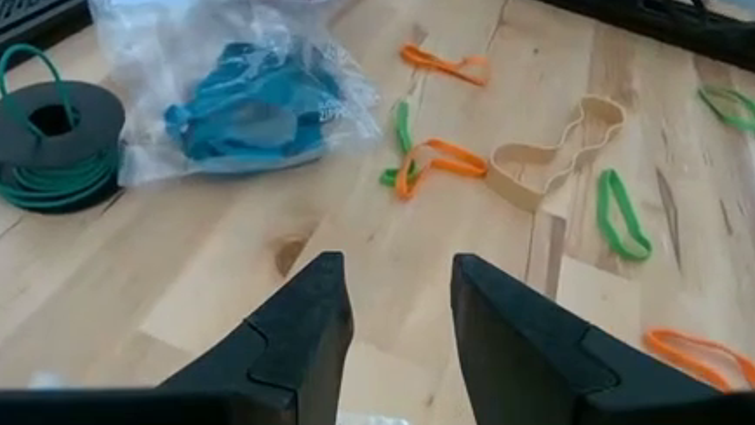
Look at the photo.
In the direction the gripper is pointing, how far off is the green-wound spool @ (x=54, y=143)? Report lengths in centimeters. 16.7
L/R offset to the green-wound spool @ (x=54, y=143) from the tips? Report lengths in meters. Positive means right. -0.156
